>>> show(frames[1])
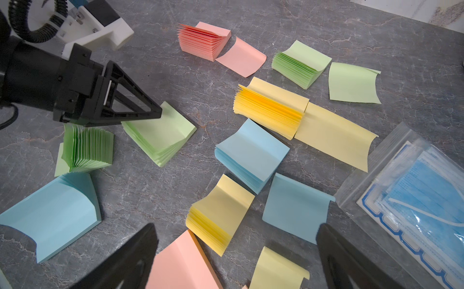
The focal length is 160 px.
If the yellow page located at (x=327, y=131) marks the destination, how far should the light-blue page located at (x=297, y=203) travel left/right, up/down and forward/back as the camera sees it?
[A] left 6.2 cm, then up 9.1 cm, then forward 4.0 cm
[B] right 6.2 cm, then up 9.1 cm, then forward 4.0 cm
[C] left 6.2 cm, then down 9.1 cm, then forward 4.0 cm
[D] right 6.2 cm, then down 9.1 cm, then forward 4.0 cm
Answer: [B] right 6.2 cm, then up 9.1 cm, then forward 4.0 cm
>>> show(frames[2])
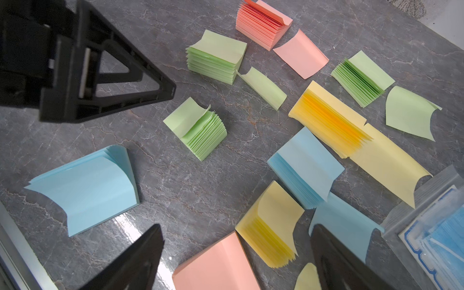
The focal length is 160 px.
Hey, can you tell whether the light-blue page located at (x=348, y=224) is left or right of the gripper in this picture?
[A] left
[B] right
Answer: [B] right
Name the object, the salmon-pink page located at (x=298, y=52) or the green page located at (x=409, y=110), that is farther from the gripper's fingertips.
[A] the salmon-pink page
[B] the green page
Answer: [B] the green page
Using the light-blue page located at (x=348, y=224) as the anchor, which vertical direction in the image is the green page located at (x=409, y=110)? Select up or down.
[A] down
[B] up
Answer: [B] up
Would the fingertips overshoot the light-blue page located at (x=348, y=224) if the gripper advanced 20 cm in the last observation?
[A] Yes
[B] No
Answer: [A] Yes
